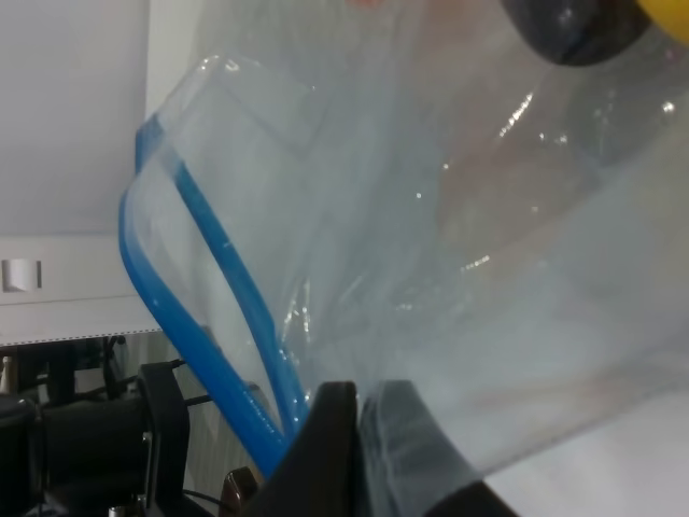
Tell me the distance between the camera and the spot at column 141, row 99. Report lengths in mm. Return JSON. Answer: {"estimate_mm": 902}
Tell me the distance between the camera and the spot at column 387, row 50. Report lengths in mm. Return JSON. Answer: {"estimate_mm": 346}
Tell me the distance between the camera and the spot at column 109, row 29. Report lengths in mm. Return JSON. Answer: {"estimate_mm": 839}
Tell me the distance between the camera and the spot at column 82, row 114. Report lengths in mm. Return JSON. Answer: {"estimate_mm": 889}
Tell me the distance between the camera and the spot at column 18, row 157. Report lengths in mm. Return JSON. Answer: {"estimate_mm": 898}
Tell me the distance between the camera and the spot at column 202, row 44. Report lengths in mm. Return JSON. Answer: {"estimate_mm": 649}
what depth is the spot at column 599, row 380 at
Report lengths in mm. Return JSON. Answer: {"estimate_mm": 233}
